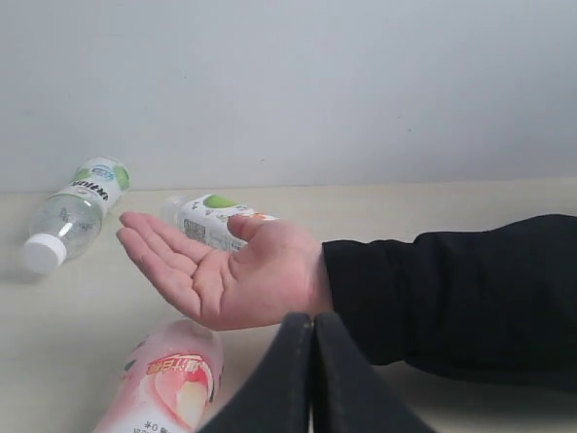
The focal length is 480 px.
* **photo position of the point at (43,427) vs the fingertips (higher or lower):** lower
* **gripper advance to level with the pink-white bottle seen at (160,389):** 14.4 centimetres
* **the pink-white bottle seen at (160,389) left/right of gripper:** left
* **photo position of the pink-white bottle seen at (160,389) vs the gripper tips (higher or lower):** lower
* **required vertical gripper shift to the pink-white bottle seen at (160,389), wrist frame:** down: 13.5 centimetres
